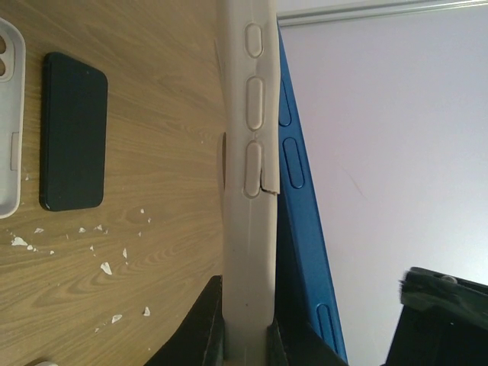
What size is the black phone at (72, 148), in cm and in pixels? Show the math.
Actual span ≈ 14.5 cm
Opposite edges: (70, 209), (76, 59)
Span in pixels = √((76 - 70)² + (209 - 59)²) = 150 px
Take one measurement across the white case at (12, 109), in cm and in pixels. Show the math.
Actual span ≈ 14.7 cm
Opposite edges: (12, 26), (12, 213)
Span in pixels = 213 - 26 = 187 px
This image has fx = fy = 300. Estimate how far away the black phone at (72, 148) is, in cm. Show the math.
Depth = focal length · actual span / span in pixels = 300 · 14.5 / 150 = 29.0 cm
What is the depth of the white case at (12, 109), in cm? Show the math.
Depth = focal length · actual span / span in pixels = 300 · 14.7 / 187 = 23.6 cm
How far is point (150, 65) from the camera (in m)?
0.420
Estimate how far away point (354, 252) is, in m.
0.725
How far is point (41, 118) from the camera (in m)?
0.265
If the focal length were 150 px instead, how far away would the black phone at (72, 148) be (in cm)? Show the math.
Depth = focal length · actual span / span in pixels = 150 · 14.5 / 150 = 14.5 cm
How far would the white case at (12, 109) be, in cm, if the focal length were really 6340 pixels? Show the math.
Depth = focal length · actual span / span in pixels = 6340 · 14.7 / 187 = 498.4 cm
